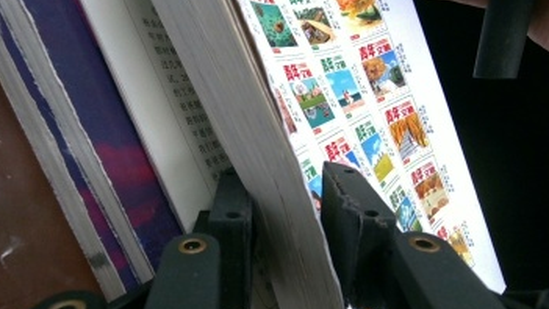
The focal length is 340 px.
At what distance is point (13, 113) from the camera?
89 millimetres

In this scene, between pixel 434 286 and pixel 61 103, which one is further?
pixel 61 103

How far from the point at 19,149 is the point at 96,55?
33 millimetres

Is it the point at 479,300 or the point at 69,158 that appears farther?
the point at 69,158

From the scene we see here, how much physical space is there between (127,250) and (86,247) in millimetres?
11

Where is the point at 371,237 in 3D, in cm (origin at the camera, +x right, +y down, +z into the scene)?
(2.1, 1.9, 7.6)

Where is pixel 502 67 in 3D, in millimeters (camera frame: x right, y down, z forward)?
(147, -56, 226)

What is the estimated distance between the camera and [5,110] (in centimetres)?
8.8

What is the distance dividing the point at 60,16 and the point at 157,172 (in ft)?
0.179

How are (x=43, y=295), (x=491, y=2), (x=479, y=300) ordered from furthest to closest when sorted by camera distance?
(x=491, y=2), (x=43, y=295), (x=479, y=300)

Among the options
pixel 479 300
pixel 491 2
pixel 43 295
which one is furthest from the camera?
pixel 491 2

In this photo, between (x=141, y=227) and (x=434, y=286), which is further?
(x=141, y=227)

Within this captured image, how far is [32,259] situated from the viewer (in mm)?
80

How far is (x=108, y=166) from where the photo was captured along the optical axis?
9.3cm

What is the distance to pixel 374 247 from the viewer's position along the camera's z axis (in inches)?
2.99

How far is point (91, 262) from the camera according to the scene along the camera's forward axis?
90mm

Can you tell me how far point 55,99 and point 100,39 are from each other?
20 millimetres

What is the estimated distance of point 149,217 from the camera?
0.095 meters

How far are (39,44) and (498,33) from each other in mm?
248

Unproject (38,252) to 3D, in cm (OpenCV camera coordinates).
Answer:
(-6.0, 2.5, 8.2)

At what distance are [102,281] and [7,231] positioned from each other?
0.088 ft

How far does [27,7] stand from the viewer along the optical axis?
8.8 cm

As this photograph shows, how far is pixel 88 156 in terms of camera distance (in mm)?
90
